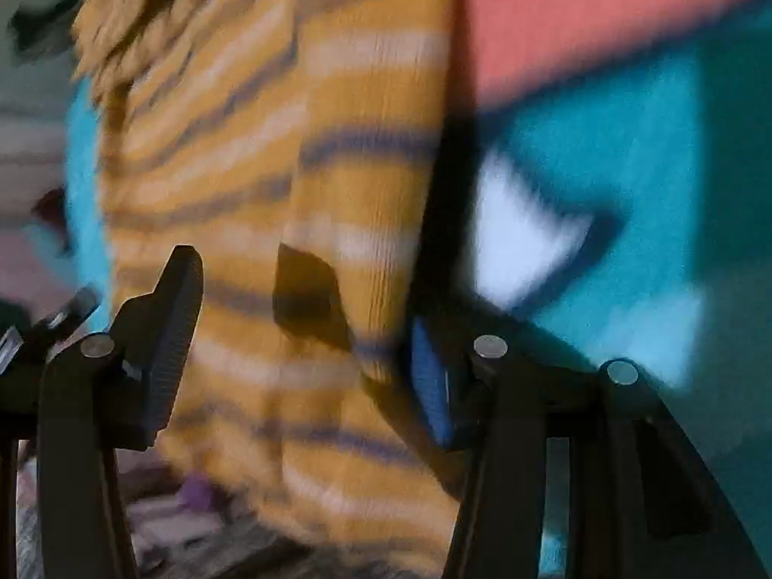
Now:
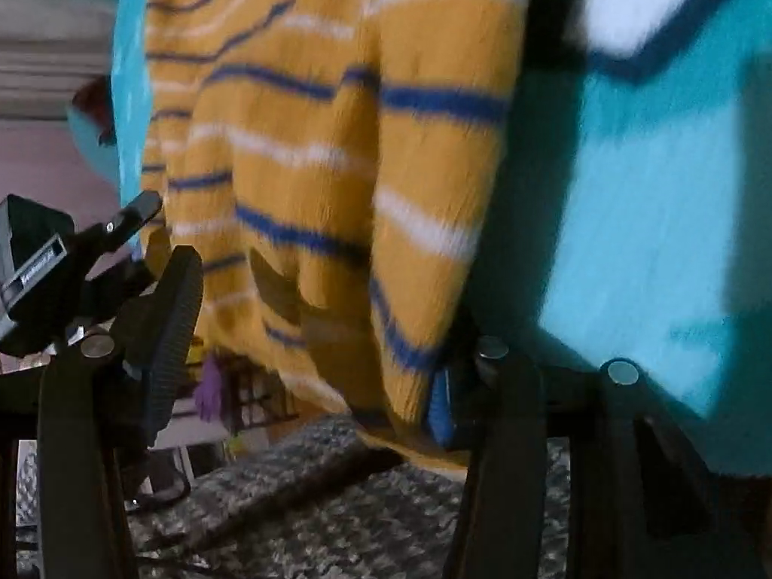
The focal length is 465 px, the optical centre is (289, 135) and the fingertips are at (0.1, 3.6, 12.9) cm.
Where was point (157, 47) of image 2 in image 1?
[109, 208]
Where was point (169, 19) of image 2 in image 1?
[117, 182]
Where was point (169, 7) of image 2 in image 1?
[117, 165]
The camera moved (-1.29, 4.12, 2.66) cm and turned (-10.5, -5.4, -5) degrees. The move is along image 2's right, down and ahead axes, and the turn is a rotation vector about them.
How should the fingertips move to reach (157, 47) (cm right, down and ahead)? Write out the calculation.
Match in image 1: (109, 208)
Lens distortion: too large to triangulate
Estimated depth: about 29.4 cm
Right of the camera: about -8.7 cm
Down from the camera: about -5.8 cm
Offset = (right, down, depth) - fingertips = (-8.7, -5.8, 29.4) - (0.1, 3.6, 12.9) = (-8.8, -9.4, 16.5) cm
Between the fingers? no
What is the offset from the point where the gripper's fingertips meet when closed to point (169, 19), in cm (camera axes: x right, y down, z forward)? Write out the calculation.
Match in image 1: (117, 182)
Lens distortion: too large to triangulate
Estimated depth: about 30.2 cm
Right of the camera: about -8.2 cm
Down from the camera: about -7.9 cm
Offset = (right, down, depth) - fingertips = (-8.2, -7.9, 30.2) - (0.1, 3.6, 12.9) = (-8.3, -11.5, 17.3) cm
Between the fingers? no
